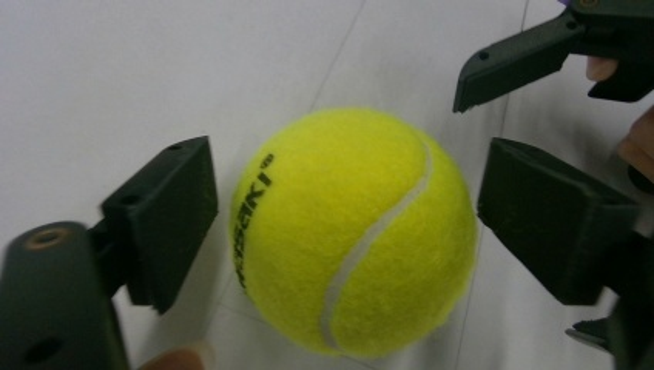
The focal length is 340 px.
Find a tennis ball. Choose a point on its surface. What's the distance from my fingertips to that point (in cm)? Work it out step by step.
Where the fingertips would meet: at (341, 170), depth ≈ 10.8 cm
Tennis ball: at (352, 227), depth ≈ 6.6 cm
Forward = object depth - fingertip depth = 6.6 - 10.8 = -4.2 cm
Right of the fingertips ≈ 0.0 cm
Down from the fingertips ≈ 1.3 cm
Straight-line distance = sqrt(forward^2 + right^2 + down^2) = sqrt((-4.2)^2 + 0.0^2 + 1.3^2) = 4.4 cm
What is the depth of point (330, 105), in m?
0.147
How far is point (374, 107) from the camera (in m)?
0.154
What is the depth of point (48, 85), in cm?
11.4
